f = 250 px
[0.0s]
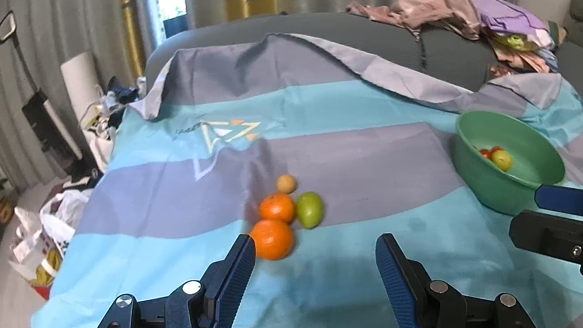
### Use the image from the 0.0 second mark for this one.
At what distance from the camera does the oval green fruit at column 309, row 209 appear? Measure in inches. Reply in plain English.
11.1 in from the camera.

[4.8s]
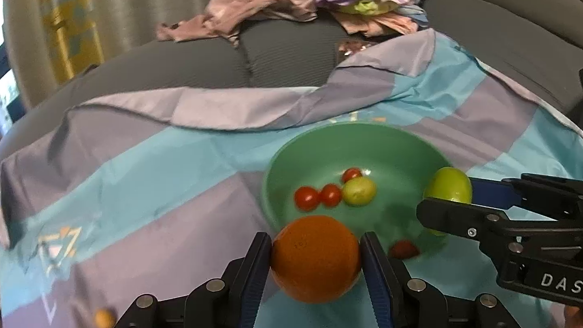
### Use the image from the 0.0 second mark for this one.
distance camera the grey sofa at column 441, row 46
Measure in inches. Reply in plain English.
About 22.7 in from the camera.

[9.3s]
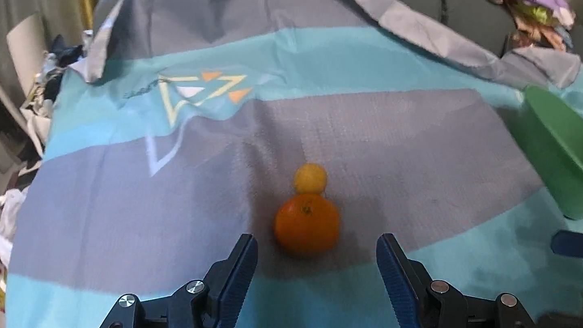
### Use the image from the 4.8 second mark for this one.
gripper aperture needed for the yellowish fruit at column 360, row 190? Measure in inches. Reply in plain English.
Looks like 1.8 in.

